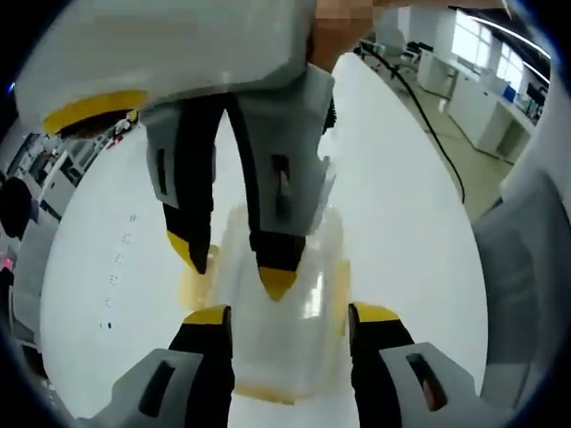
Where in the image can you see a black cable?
[422,112]

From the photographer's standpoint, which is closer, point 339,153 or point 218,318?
point 218,318

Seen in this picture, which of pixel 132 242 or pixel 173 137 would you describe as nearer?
pixel 173 137

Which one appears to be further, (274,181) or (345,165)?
(345,165)

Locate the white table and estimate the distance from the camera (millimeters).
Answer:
(406, 215), 241 millimeters

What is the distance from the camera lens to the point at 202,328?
7.2 cm

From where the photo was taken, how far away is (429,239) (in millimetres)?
216

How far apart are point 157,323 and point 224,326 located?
0.208 metres

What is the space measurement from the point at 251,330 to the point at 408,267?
0.201 m

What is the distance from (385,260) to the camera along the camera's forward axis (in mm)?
212

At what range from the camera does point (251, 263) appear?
230 mm

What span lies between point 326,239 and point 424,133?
0.365 m

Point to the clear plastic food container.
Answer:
(295,349)

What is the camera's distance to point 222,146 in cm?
36.6

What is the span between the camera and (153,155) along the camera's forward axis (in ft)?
0.285

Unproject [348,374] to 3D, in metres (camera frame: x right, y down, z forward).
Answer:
(0.065, 0.170, 0.147)

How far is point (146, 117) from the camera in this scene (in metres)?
0.072

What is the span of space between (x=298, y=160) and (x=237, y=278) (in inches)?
7.58

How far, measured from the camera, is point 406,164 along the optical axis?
0.958 feet

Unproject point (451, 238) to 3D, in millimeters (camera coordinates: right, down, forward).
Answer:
(244, 36, 210)
